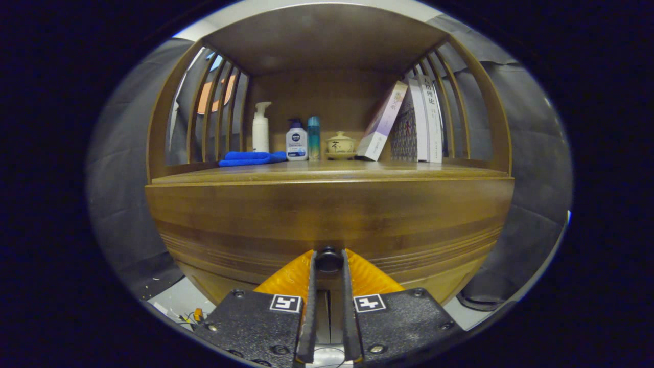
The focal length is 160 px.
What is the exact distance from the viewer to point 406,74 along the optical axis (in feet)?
1.235

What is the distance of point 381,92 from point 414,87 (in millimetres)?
172

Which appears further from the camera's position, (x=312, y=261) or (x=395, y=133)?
(x=395, y=133)

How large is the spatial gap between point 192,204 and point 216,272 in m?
0.112

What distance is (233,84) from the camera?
1.031 feet

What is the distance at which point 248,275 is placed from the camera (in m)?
0.148

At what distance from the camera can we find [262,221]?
0.137 meters

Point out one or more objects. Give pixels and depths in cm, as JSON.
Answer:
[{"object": "white pump bottle", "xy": [261, 134], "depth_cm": 38.5}, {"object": "slim teal bottle", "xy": [313, 138], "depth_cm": 43.7}, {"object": "folded blue cloth", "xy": [251, 158], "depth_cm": 33.2}, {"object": "small dark round knob", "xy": [328, 259], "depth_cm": 12.4}, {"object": "small lidded ceramic cup", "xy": [341, 144], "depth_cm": 39.5}]

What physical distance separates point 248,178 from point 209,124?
0.929 feet

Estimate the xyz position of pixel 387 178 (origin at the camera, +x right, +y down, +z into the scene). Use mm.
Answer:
(47, -7, 134)

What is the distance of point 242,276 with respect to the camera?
0.489ft

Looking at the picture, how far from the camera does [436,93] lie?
0.270m

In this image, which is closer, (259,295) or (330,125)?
(259,295)

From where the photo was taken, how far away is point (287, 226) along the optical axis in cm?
13.8

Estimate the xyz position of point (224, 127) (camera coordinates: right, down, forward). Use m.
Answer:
(-0.282, -0.178, 0.337)

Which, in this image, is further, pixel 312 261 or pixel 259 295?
pixel 312 261

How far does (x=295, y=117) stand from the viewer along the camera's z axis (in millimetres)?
450

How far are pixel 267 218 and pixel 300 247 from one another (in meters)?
0.043
